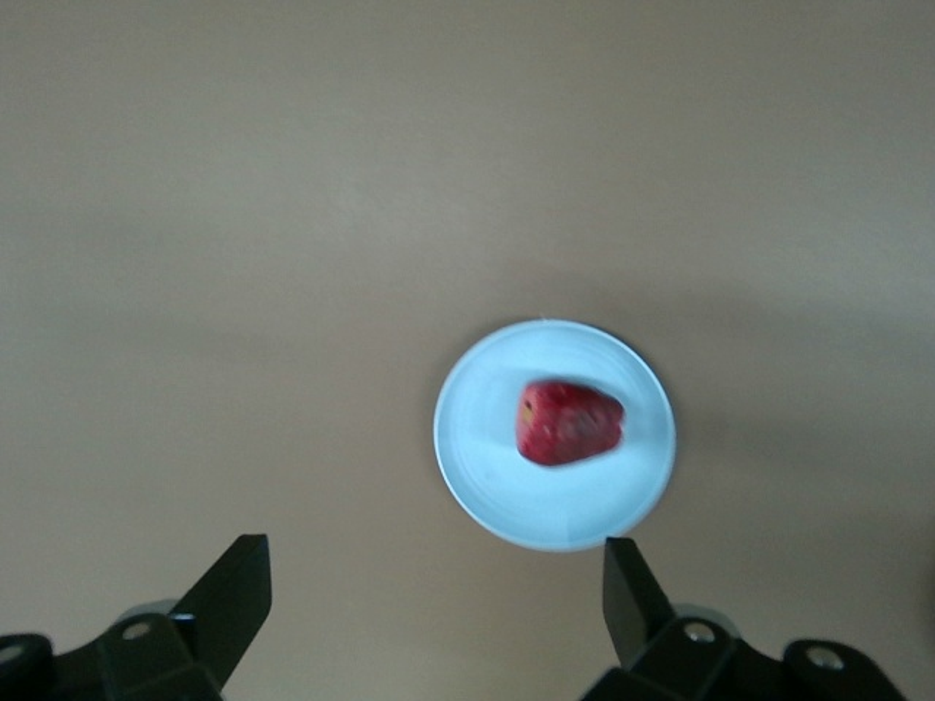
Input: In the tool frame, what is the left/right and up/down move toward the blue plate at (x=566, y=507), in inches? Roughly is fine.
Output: Right by 4 inches; down by 4 inches.
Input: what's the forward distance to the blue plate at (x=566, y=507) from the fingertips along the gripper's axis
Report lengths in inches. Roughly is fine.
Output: 13 inches.
